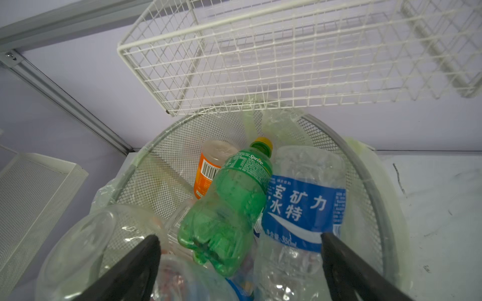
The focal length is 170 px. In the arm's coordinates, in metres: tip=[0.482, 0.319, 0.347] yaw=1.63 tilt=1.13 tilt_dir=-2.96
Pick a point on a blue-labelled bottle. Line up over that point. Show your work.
Blue-labelled bottle: pixel (303, 205)
Spot straight below the gripper: (276, 270)
Offset right in the picture ≈ 0.044 m
Offset up in the picture ≈ 0.028 m
Picture right, in the arm's axes = (cos(yaw), sin(yaw)) = (cos(1.63), sin(1.63)) = (-0.059, 0.998)
Picture up, in the arm's axes = (-sin(yaw), cos(yaw)) = (-0.998, -0.059)
Move = offset right × picture right + offset up × picture up = 0.044 × (-0.059, 0.998) + 0.028 × (-0.998, -0.059) = (-0.031, 0.042) m
Target = tip + move = (0.482, 0.319) + (-0.031, 0.042) = (0.451, 0.361) m
Length of the move = √((-0.031)² + 0.042²) = 0.052 m
Lined up already (within 0.02 m)? 0.052 ≥ 0.02, so no
